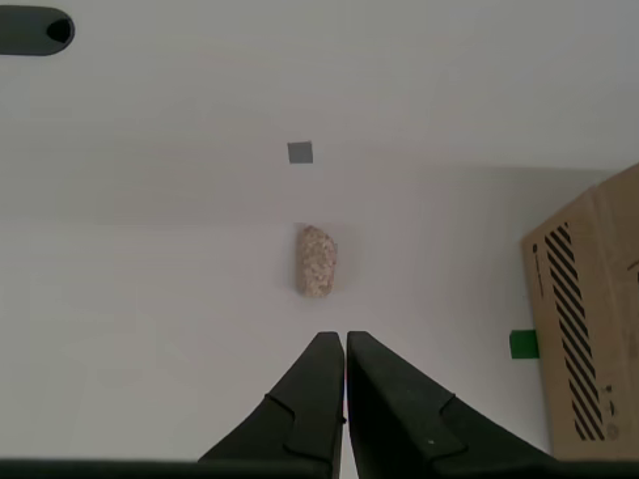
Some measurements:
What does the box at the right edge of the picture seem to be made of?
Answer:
It seems to be made of brown cardboard.
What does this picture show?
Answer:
A dark gripper points at a pale surface with a speckled brownish lump in the middle, a small grey square beyond it, and a box and a small green object on the right.
nearer the camera? the rock @ <314, 262> or the spot at <403, 15>
Answer:
The rock @ <314, 262>, it seems.
How much is the distance from the rock @ <314, 262> to the spot at <512, 424>? Measure in cm.
Answer:
Best guess: 20.9 cm.
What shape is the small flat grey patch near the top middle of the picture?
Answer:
It is roughly square.
